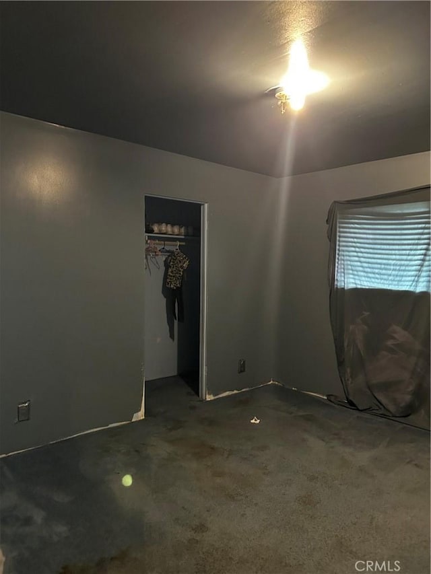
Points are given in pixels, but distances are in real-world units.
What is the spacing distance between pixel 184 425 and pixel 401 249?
92.5 inches

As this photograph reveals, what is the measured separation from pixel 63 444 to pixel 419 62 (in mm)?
3243

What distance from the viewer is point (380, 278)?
372cm

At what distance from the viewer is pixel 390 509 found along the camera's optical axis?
2383 mm

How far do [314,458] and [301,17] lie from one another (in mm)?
2645

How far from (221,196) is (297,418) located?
2.19 metres

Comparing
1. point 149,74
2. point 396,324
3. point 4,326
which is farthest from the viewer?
point 396,324

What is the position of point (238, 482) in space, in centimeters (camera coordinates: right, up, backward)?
(14, -123, -262)

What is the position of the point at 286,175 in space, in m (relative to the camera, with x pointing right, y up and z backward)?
(0.76, 1.19, -4.50)

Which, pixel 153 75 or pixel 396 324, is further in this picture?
pixel 396 324

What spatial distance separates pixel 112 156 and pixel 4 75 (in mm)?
1182

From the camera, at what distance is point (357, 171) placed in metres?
3.91

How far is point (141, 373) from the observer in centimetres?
362

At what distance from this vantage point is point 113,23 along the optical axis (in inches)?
65.6

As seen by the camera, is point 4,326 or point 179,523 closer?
point 179,523

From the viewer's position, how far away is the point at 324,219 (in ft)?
13.9

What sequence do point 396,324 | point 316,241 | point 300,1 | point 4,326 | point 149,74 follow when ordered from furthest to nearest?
point 316,241
point 396,324
point 4,326
point 149,74
point 300,1

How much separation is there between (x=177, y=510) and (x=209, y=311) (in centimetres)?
207

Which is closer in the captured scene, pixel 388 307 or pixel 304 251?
pixel 388 307

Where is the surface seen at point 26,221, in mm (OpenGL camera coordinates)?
(-1314, 459, -2920)

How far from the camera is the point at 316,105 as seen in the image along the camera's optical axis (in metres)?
2.47

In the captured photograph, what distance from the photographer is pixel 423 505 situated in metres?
2.41

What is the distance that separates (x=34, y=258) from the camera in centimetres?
297
